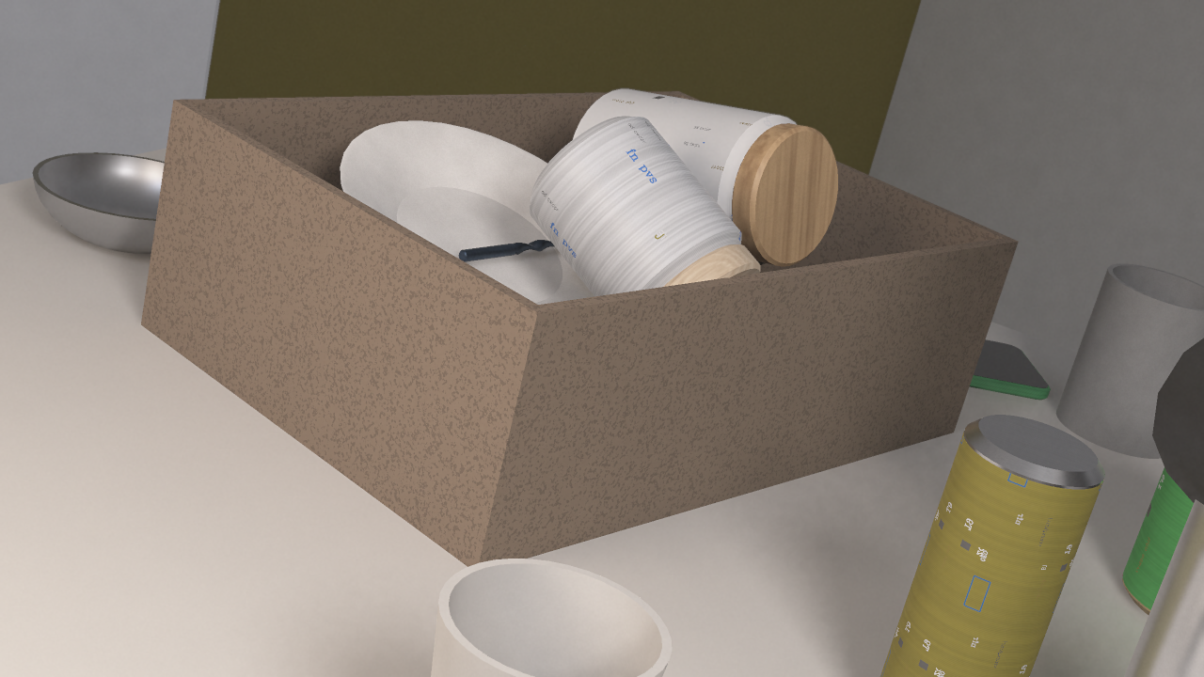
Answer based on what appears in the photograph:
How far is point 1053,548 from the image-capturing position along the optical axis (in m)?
0.620

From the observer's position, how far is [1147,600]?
0.826 metres

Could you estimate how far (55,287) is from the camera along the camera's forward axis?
0.890 m

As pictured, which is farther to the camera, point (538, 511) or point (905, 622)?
point (538, 511)

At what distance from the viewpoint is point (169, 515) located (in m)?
0.704

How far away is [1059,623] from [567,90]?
296.8 cm

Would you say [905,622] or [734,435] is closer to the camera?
[905,622]

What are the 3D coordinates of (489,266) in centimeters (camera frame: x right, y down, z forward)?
(-5.6, -3.6, 84.8)

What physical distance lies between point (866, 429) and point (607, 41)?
2848 mm

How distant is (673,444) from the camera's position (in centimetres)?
78.6

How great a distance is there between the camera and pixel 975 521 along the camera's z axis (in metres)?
0.623

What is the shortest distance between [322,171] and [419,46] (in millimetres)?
2599

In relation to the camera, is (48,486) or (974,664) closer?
(974,664)

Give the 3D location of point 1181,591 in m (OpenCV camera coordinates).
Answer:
(0.199, 0.087, 0.589)

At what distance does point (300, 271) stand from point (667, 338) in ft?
0.560

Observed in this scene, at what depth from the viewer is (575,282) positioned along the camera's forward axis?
86.5 cm

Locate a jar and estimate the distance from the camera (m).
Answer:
(634, 212), 0.777 m

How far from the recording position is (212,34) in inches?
87.87
